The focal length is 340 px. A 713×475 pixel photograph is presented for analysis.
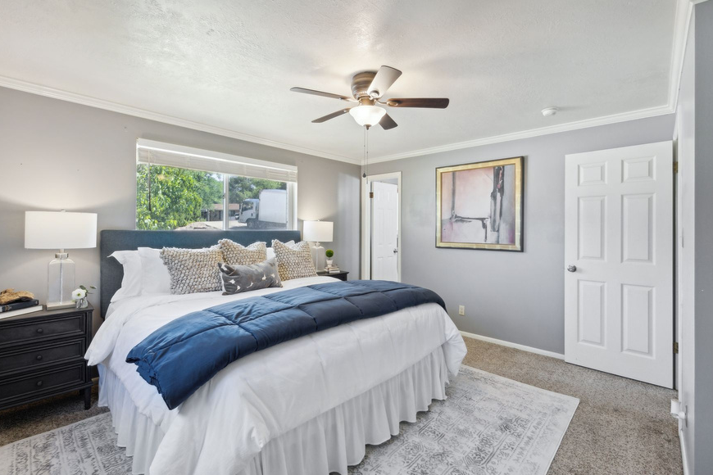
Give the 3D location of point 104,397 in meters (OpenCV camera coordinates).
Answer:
(-1.85, 1.17, 2.45)

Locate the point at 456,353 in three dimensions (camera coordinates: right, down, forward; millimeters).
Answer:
(791, 922, 2709)

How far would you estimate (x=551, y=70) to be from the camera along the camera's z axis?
7.62ft

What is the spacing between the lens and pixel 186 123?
3401 millimetres

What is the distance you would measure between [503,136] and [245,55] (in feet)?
9.76

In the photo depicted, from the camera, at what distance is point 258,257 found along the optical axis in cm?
330

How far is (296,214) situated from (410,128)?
184cm

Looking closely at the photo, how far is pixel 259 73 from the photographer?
2.37m

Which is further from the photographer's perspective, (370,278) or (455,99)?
(370,278)

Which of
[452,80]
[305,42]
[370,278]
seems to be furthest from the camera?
[370,278]

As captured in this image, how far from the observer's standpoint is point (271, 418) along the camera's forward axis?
144 centimetres

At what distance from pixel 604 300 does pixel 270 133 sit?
3.82 metres

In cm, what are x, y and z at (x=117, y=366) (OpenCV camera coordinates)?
(-143, 77, 201)

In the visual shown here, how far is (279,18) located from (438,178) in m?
3.12

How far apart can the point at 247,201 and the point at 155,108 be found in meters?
1.34

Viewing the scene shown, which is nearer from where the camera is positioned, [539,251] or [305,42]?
[305,42]

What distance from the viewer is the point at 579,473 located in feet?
6.21

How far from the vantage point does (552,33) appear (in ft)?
6.24

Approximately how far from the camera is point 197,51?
2.07 metres

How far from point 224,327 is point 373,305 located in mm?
943

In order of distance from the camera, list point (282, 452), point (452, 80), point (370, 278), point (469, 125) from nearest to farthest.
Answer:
point (282, 452), point (452, 80), point (469, 125), point (370, 278)

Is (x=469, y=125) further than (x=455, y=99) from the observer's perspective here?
Yes

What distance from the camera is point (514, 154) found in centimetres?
386
